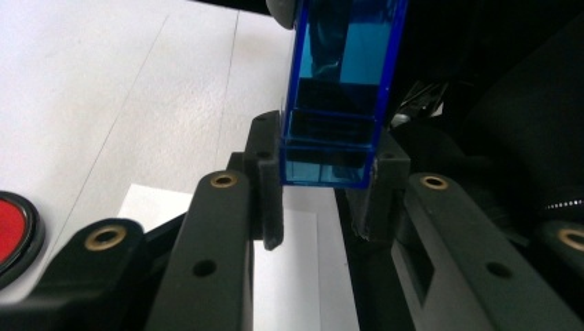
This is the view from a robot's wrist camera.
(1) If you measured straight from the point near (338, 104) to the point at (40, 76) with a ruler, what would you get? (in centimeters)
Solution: Roughly 31.5 centimetres
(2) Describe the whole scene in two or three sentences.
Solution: The view looks down past a black gripper with brass-colored fittings, with a clear blue plastic-looking object between its fingertips. Below are a pale surface with thin lines and some white paper, and a round red object with a black rim is partly visible at the left edge. The right side is mostly dark, with what looks like black fabric.
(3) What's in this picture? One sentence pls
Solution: A black two-finger gripper has a translucent blue, box-like object between its fingers, above a light floor with white paper on it.
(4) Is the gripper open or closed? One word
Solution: Open
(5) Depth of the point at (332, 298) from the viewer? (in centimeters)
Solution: Roughly 20.9 centimetres
